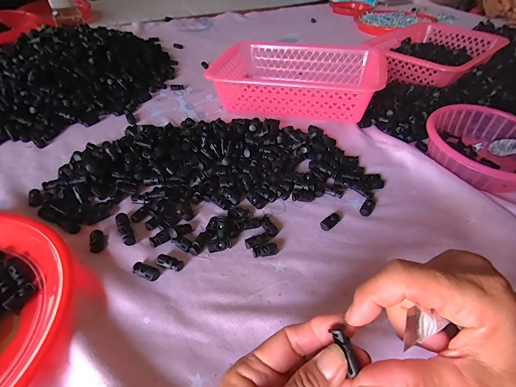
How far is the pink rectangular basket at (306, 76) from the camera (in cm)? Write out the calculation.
Endpoints: (204, 74), (386, 85)
Actual span ≈ 35.6 cm
Span in the image = √((386 - 204)² + (85 - 74)²) = 182 px
Focal length ≈ 310 px
Depth = focal length × actual span / span in the image = 310 × 35.6 / 182 = 60.6 cm
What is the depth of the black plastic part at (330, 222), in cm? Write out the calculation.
Endpoints: (321, 229), (339, 214)
Actual span ≈ 2.8 cm
Span in the image = √((339 - 321)² + (229 - 214)²) = 23 px
Depth = focal length × actual span / span in the image = 310 × 2.8 / 23 = 37.7 cm
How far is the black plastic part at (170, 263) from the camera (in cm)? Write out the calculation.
Endpoints: (156, 258), (183, 267)
Actual span ≈ 3.1 cm
Span in the image = √((183 - 156)² + (267 - 258)²) = 28 px
Depth = focal length × actual span / span in the image = 310 × 3.1 / 28 = 34.3 cm
